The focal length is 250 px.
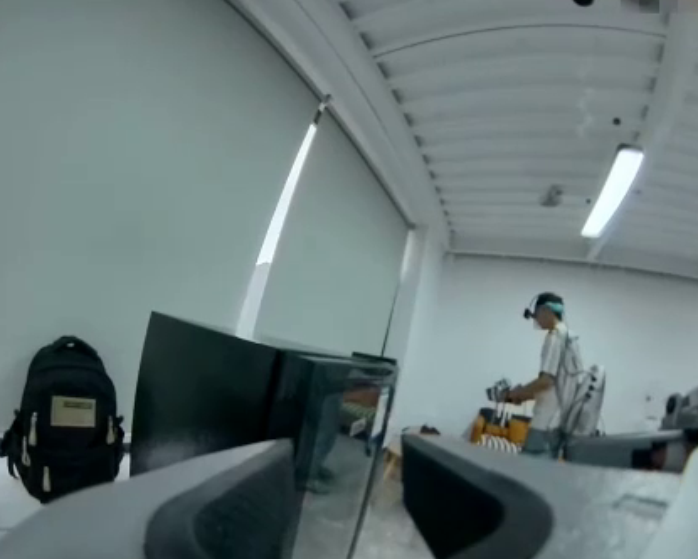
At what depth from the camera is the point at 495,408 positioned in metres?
2.549

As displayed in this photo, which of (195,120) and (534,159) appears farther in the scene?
(534,159)

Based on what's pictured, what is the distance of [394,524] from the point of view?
3.559ft

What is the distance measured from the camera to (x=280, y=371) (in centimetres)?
25.2

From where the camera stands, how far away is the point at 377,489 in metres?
1.467

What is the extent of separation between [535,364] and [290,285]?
9.619 feet

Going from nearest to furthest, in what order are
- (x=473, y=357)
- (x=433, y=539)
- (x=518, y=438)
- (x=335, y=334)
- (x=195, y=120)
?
(x=433, y=539)
(x=195, y=120)
(x=335, y=334)
(x=518, y=438)
(x=473, y=357)

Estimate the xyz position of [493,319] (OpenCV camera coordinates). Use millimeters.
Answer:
(1825, 458, 2944)

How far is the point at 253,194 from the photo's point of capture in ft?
3.902

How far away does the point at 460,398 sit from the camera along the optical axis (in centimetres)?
275.4

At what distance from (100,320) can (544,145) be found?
2862mm

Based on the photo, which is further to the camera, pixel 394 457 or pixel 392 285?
pixel 392 285

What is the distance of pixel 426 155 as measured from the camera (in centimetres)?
224.4

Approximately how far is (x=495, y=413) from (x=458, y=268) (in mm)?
1928

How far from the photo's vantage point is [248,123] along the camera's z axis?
1128mm

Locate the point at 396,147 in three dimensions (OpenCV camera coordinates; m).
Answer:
(0.394, -1.110, 2.038)

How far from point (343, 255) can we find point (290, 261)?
0.532 metres

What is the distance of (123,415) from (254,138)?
4.460 ft

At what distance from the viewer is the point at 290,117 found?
53.04 inches

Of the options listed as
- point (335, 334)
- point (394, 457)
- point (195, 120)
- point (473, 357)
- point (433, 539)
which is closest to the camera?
point (433, 539)

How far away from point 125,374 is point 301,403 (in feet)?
3.060

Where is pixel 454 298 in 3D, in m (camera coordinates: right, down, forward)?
(1.413, 0.236, 3.256)

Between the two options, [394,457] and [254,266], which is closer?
[254,266]
